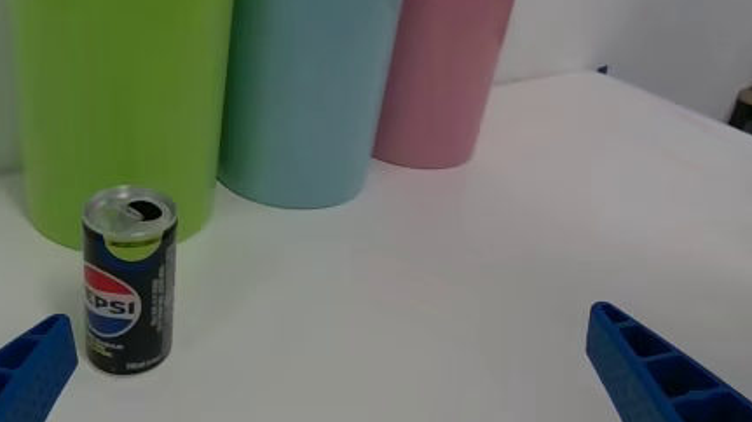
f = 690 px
will need to grip the can at column 129, row 281, how wide is it
Give it in millimeters. Leave out the unit.
50
how big is the can at column 129, row 281 lengthwise
Give it in millimeters. Leave out the unit.
111
Estimate depth: the can at column 129, row 281. Give it in millimeters. Leave out the unit.
379
